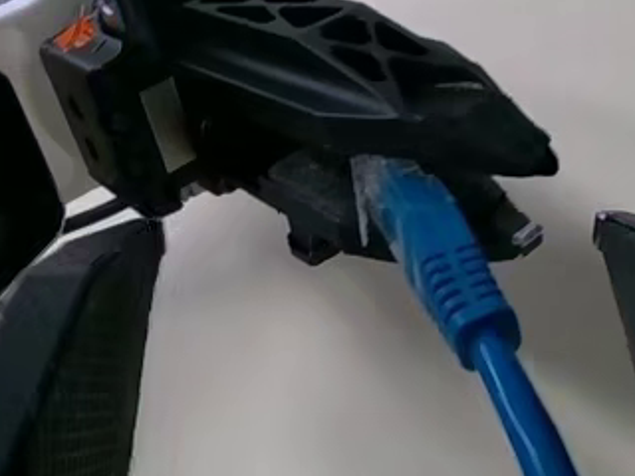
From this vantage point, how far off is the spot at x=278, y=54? 5.2 in
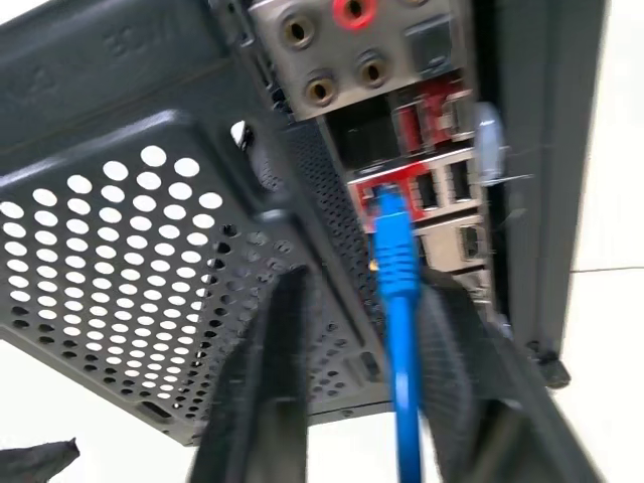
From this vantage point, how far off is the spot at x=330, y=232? 4.3 in
